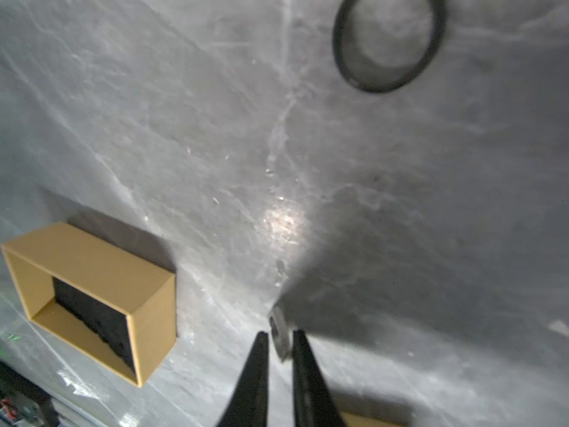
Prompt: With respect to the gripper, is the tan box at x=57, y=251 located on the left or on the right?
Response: left

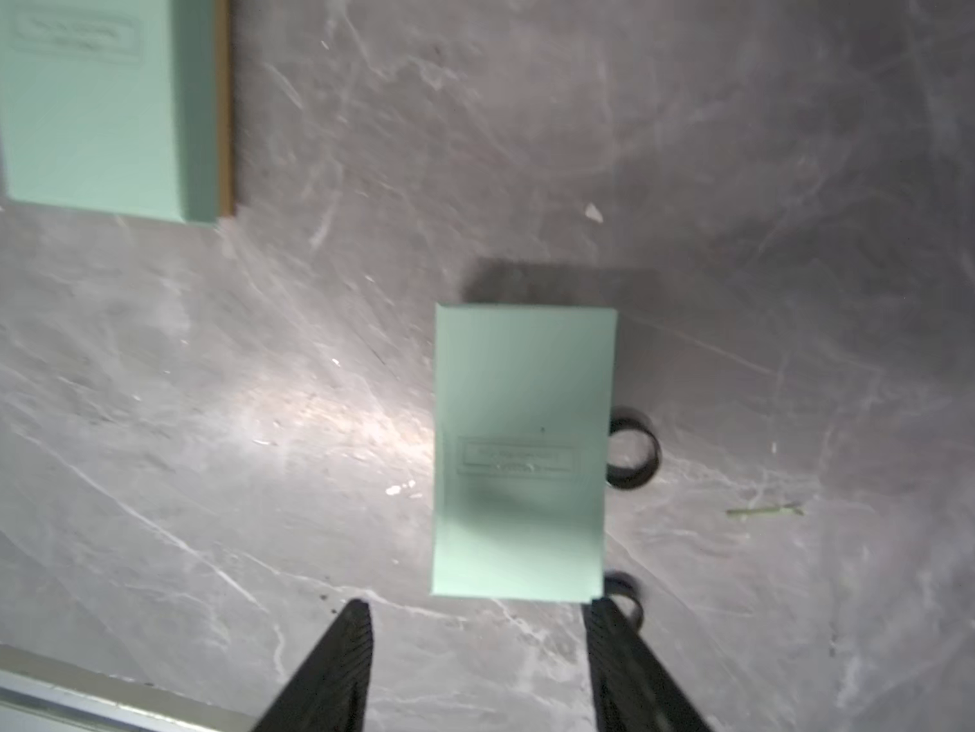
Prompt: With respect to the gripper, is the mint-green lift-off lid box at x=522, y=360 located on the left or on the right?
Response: right

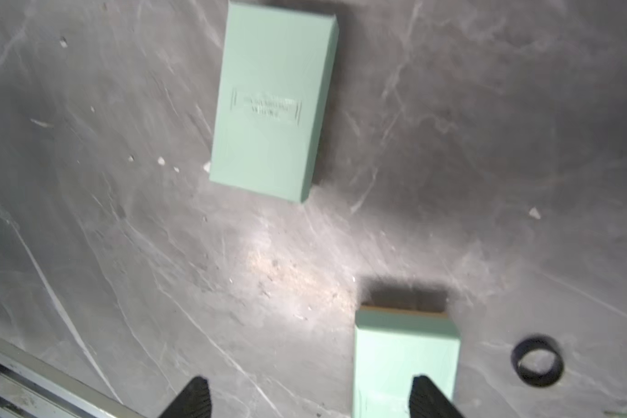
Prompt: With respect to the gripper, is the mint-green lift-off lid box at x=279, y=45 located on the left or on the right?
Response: left

